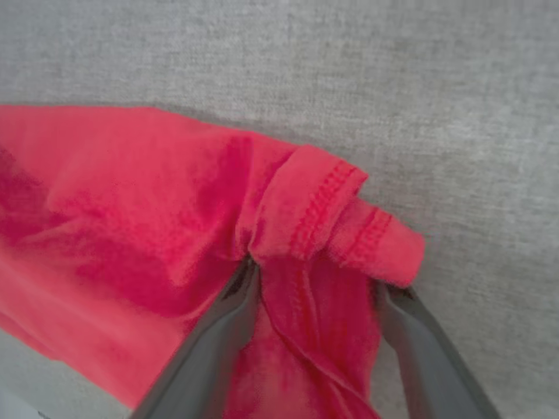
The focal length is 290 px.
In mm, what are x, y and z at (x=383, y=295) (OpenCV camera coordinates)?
(30, 25, 82)

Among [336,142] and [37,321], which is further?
[37,321]

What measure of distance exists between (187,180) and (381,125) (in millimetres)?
66

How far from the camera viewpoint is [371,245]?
0.257 feet

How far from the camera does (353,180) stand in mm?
78

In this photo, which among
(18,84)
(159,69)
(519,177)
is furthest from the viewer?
(18,84)

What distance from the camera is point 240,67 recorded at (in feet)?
0.320

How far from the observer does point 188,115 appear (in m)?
0.106

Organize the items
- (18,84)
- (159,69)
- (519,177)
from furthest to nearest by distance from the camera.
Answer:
(18,84), (159,69), (519,177)

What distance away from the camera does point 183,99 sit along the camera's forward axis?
10.7 centimetres

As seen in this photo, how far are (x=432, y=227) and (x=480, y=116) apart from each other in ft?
0.110

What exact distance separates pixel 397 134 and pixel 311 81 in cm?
3.1

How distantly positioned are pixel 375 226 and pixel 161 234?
0.261ft

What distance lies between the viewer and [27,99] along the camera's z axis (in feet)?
0.451

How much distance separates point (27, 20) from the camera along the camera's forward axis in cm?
13.3

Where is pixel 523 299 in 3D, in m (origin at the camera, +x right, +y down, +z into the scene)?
(0.070, 0.026, 0.075)

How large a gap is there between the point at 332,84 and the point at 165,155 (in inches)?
2.43

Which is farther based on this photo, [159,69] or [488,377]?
[159,69]

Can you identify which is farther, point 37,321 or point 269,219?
point 37,321

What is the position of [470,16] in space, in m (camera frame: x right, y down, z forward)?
(0.052, -0.053, 0.072)

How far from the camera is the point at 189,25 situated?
103mm

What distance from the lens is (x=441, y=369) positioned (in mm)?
59

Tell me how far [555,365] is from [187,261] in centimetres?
12.2
